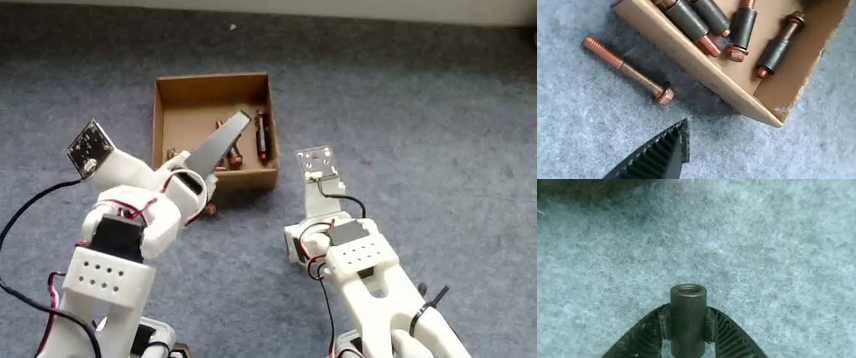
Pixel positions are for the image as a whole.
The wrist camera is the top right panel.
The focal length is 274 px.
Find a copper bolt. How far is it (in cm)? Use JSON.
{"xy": [625, 68], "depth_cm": 19.8}
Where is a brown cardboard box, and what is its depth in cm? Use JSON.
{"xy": [720, 83], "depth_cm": 19.8}
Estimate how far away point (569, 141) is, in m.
0.192
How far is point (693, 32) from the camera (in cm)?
21.1
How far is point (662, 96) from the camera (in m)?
0.208
